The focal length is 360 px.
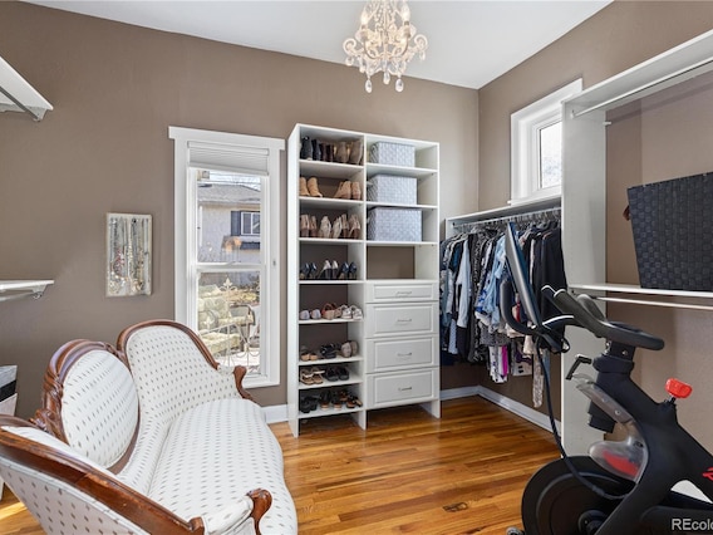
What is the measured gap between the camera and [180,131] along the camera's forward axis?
2.59 m

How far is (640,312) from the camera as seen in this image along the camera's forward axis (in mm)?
2114

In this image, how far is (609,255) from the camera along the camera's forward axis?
2271mm

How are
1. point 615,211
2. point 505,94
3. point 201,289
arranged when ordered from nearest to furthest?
point 615,211 < point 201,289 < point 505,94

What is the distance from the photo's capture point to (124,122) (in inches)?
97.8

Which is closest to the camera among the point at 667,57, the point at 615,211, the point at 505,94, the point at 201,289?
the point at 667,57

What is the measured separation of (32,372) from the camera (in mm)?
2294

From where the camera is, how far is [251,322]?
286 centimetres

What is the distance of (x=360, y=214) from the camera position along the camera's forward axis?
2.81 m

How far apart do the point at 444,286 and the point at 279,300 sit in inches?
53.9

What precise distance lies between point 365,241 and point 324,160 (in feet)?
2.28

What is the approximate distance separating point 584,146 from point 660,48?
634 mm

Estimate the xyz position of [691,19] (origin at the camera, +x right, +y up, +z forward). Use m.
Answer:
(1.75, 1.30, 1.94)

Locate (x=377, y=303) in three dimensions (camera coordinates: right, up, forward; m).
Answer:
(0.15, -0.27, 2.76)

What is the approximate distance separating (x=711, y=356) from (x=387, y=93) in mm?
2812

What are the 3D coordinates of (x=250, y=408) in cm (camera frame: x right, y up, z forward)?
(-57, -75, 193)

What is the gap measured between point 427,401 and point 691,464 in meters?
1.86

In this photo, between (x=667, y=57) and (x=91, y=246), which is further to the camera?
(x=91, y=246)

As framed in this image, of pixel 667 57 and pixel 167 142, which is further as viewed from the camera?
pixel 167 142

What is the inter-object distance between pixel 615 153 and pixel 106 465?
9.71 ft

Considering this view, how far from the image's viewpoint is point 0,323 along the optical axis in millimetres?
2226

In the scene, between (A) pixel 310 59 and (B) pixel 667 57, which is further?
(A) pixel 310 59

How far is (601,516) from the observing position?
1408mm
